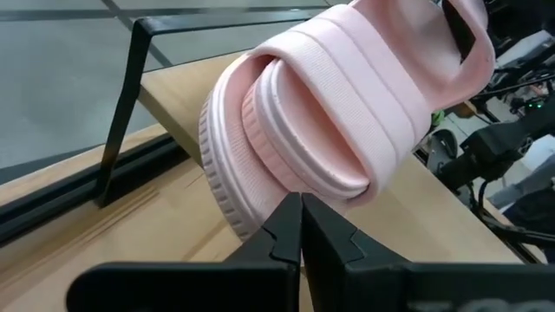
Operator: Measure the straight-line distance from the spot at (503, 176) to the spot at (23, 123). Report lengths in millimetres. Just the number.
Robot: 1496
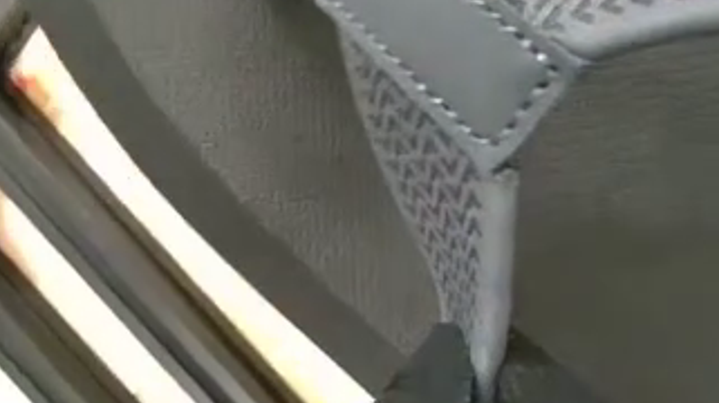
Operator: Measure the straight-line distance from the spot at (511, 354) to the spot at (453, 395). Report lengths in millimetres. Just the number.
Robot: 15
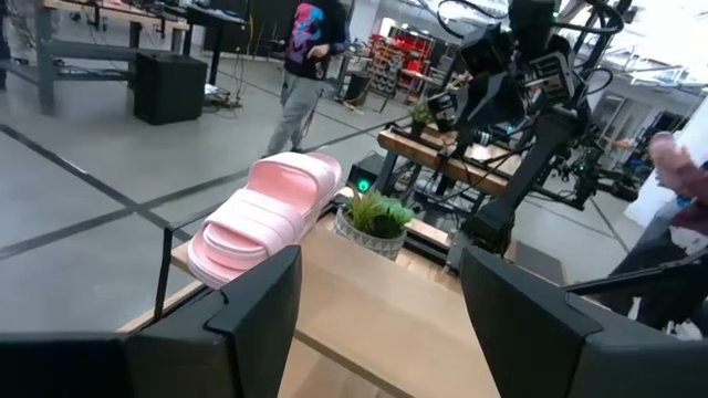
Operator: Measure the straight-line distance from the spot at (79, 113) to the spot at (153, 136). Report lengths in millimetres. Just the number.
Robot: 599
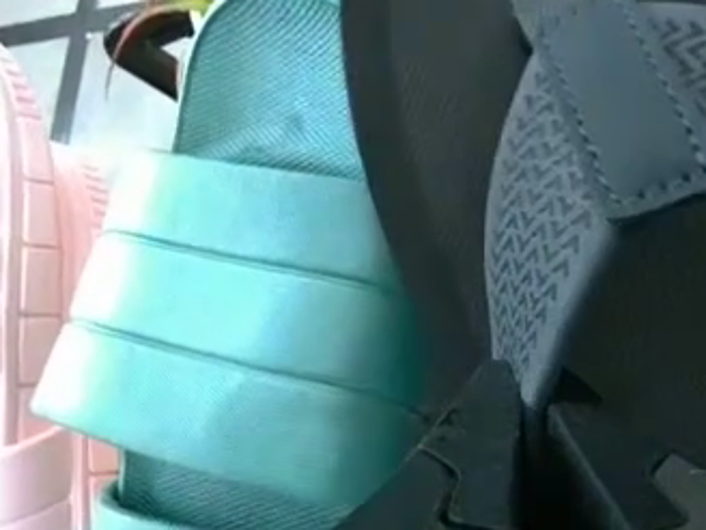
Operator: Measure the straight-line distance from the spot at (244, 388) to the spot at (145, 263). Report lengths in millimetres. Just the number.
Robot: 43
